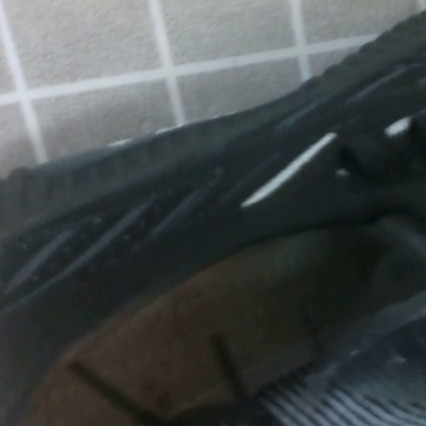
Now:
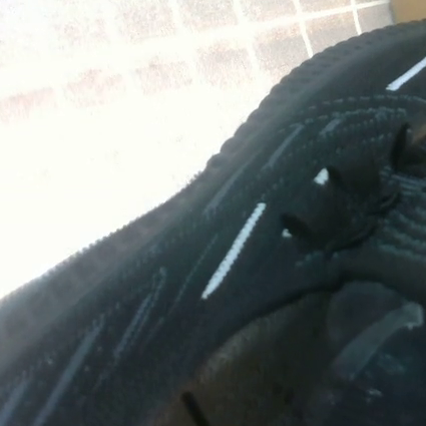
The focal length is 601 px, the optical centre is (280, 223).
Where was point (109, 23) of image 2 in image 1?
out of view
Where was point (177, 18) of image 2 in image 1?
out of view
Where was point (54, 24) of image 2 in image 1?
out of view
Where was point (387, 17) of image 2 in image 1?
out of view
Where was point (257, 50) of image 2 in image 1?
out of view
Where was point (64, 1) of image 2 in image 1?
out of view
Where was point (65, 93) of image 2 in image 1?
out of view
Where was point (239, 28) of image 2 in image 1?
out of view
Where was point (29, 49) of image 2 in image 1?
out of view
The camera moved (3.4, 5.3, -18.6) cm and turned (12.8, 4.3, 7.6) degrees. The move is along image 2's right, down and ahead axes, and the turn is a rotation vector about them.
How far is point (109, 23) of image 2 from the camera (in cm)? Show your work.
Same point in image 1: out of view, so can't triangulate
Depth by eye ≈ 35.4 cm
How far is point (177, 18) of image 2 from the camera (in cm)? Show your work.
Same point in image 1: out of view, so can't triangulate
Depth by eye ≈ 36.7 cm
